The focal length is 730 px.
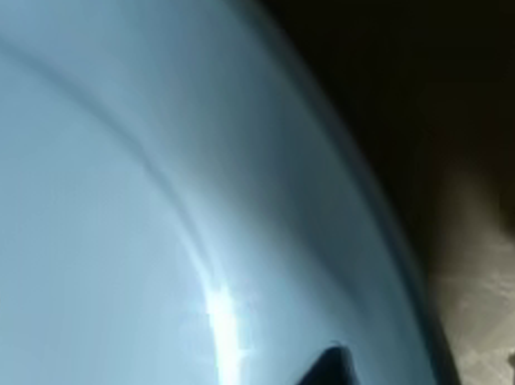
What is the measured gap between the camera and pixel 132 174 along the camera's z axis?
0.396ft

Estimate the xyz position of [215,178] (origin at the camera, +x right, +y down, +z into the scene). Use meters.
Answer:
(-0.006, -0.002, 0.117)

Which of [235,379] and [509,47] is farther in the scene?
[235,379]

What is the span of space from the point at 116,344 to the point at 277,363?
27 mm

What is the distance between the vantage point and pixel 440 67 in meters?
0.106

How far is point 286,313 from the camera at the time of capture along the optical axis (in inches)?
4.75

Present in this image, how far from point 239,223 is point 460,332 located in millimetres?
40

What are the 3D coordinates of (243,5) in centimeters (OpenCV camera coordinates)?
(-0.2, -2.8, 11.0)

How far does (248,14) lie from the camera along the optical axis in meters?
0.110

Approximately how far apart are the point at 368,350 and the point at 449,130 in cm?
3.8

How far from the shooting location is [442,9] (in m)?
0.103

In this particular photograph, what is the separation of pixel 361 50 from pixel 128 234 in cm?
4.8

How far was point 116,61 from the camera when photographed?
4.53 inches

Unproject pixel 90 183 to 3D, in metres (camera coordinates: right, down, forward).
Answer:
(-0.025, -0.002, 0.123)

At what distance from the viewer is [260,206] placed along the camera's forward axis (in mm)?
116

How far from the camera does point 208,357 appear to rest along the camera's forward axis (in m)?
0.127

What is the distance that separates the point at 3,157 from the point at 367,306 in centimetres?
6.3

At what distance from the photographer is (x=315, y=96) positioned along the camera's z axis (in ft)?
0.366

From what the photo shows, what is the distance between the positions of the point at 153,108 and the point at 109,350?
0.043 metres
